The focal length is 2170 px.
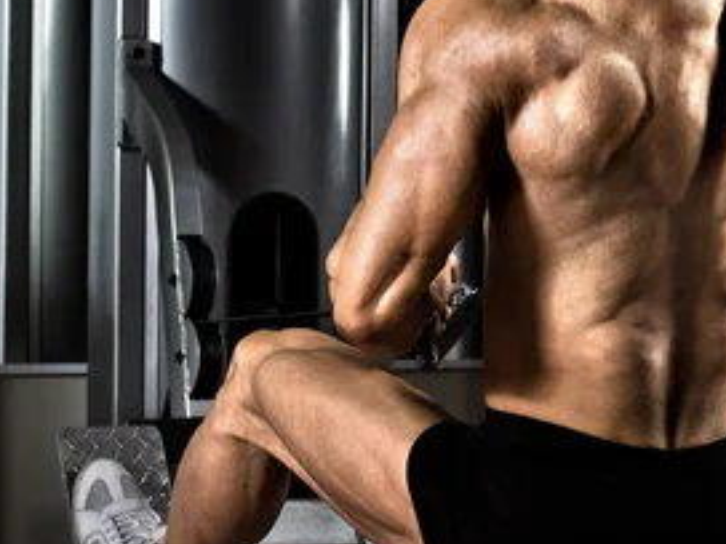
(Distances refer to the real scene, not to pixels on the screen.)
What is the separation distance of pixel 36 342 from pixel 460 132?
2.57m

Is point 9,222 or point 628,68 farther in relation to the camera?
point 9,222

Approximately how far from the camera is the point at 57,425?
451cm

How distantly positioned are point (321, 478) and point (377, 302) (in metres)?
0.23

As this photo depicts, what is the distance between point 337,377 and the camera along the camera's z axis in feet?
7.41

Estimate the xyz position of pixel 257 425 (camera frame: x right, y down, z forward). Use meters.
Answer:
(-0.11, 0.16, 2.32)

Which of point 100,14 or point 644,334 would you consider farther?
point 100,14

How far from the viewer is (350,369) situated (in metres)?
2.28

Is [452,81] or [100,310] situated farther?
[100,310]

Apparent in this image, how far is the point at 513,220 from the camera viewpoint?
2.15 m

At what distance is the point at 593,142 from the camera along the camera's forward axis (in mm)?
2072

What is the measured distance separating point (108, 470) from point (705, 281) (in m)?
1.18

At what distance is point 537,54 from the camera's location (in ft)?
6.81

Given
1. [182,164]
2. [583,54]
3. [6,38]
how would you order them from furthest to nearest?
[6,38] → [182,164] → [583,54]

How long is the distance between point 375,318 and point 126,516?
78 centimetres

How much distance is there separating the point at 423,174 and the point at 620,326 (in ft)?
0.81

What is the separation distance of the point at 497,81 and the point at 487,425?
0.35m

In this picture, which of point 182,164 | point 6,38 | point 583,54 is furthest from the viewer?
point 6,38

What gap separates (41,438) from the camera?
451 centimetres

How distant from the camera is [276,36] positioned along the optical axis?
153 inches

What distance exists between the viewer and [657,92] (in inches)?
82.5

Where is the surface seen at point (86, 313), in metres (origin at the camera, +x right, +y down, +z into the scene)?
(-0.58, 0.09, 4.57)

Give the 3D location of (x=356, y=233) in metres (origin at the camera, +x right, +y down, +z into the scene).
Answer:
(-0.01, -0.04, 2.14)
